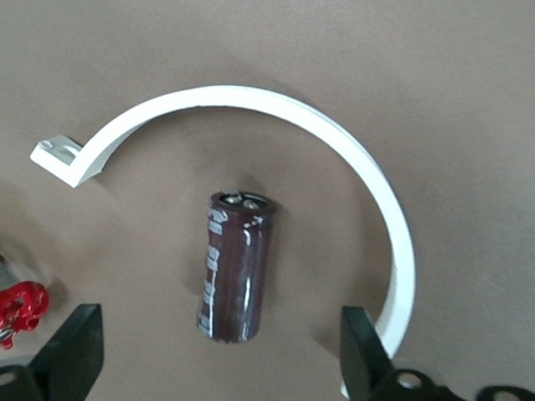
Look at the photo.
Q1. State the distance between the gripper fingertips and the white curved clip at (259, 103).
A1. Close to 89 millimeters.

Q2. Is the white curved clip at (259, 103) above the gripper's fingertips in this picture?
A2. Yes.

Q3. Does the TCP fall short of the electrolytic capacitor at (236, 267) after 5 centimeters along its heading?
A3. no

